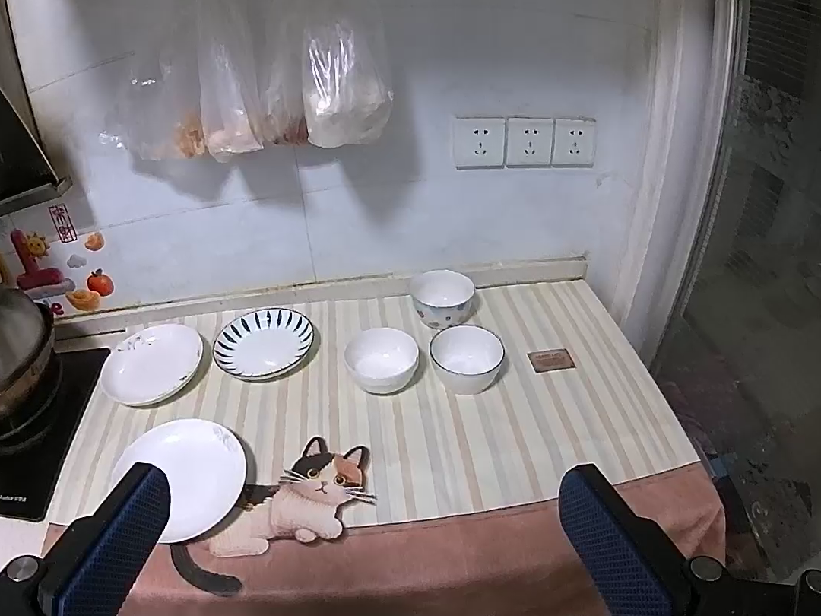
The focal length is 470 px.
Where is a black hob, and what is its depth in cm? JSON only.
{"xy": [1, 483], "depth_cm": 60.4}
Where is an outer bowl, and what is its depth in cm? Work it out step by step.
Location: (381, 356)
Opposite edges: (351, 375), (416, 342)
Size in the image = √((416 − 351)² + (375 − 342)²) = 73 px
Actual size ≈ 11.8 cm
Depth = focal length × actual size ÷ size in the image = 470 × 11.8 ÷ 73 = 76.0 cm
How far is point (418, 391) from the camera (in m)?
0.729
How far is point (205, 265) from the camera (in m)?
0.857
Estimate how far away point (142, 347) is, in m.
0.847
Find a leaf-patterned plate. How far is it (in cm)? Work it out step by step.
Location: (267, 342)
Opposite edges: (213, 344), (312, 344)
Size in the image = 312 − 213 = 99 px
Actual size ≈ 18.2 cm
Depth = focal length × actual size ÷ size in the image = 470 × 18.2 ÷ 99 = 86.4 cm
